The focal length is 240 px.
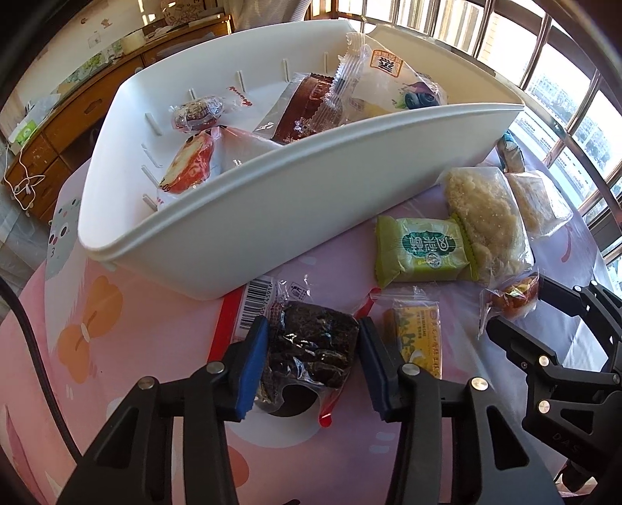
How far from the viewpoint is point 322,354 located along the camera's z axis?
3.88 inches

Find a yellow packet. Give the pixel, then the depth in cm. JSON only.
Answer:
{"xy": [418, 334], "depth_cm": 10.5}

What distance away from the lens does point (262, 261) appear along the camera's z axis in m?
0.12

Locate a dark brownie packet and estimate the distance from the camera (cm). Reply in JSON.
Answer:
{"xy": [311, 346], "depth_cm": 10.1}

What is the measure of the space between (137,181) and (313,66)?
265mm

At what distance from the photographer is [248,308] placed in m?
0.13

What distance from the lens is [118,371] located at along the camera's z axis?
4.54 inches

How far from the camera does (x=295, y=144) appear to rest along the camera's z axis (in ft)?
0.21

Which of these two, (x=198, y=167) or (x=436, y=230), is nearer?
(x=198, y=167)

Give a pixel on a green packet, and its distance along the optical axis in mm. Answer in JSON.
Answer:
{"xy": [422, 249], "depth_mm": 129}

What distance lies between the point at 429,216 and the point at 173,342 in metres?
0.19

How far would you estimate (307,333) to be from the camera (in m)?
0.10

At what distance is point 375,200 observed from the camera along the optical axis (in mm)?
130

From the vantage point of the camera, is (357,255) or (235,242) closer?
(235,242)

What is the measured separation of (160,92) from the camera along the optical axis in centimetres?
17.1

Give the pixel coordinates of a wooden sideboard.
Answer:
[58, 128]

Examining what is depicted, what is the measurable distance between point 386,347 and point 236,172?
0.269 ft

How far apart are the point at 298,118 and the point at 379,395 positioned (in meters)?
0.15

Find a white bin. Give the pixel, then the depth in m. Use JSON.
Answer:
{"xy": [296, 202], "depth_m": 0.089}

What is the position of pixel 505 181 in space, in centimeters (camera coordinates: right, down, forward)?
(14.6, -6.2, 12.6)

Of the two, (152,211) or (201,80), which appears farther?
(201,80)

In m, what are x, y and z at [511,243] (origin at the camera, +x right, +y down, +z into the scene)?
(0.134, -0.013, 0.117)
